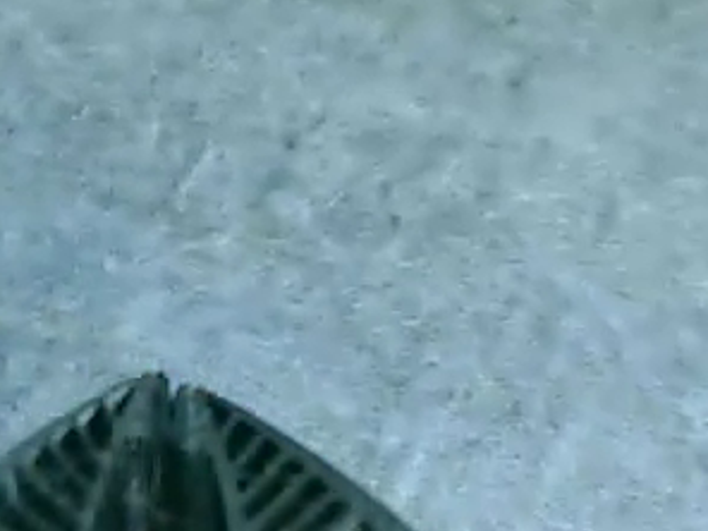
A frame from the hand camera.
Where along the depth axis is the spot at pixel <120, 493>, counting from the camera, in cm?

about 10.9cm

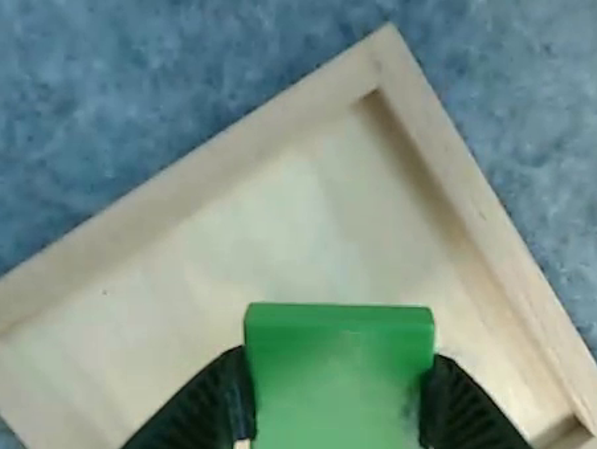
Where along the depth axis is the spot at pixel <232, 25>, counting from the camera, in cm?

about 14.0cm

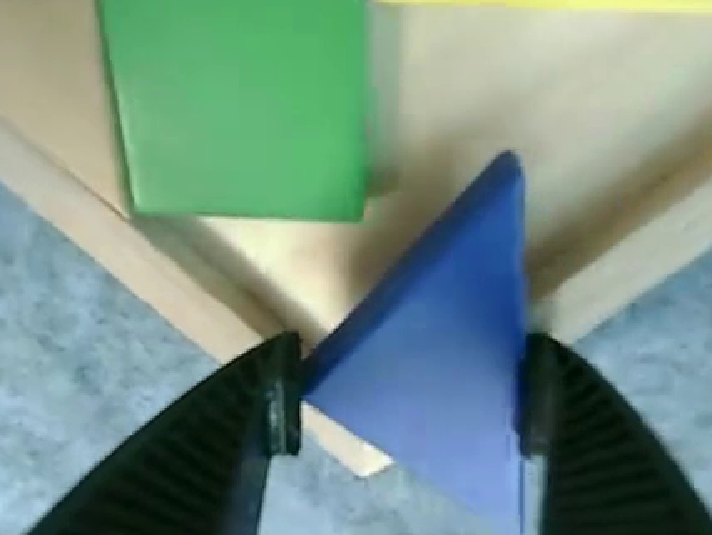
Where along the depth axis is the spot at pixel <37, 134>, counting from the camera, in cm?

about 11.0cm

